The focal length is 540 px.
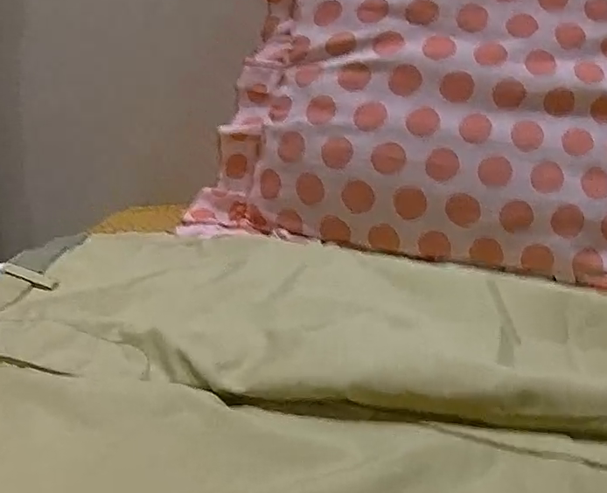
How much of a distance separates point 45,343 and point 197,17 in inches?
18.17

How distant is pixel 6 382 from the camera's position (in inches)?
10.22

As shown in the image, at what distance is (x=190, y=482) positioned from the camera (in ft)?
0.66

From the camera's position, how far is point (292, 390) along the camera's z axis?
0.25m

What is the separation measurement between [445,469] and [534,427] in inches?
2.19

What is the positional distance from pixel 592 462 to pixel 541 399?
0.130ft

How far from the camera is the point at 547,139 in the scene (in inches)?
16.79

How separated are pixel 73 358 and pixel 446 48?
0.38 metres

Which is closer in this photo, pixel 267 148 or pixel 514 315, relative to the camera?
pixel 514 315

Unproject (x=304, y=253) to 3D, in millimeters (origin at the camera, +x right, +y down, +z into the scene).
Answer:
(1, 6, 426)

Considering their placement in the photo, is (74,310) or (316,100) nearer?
(74,310)

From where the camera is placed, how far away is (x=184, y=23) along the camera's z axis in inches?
24.41

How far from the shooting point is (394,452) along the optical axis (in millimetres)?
217

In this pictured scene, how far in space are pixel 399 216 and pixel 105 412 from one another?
0.992ft

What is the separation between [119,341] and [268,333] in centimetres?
8.8

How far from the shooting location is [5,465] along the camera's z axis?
204 mm

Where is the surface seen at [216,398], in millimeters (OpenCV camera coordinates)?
(-43, 70, 249)

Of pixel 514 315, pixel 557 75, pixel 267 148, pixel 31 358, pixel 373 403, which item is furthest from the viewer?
pixel 267 148

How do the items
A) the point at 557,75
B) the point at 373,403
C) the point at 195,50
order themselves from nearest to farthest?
the point at 373,403
the point at 557,75
the point at 195,50

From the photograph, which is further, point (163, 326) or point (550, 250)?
point (550, 250)

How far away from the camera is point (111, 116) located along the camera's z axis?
0.67 m

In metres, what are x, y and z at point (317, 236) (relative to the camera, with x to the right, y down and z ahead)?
(0.013, -0.009, 0.493)

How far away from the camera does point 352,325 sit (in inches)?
12.18
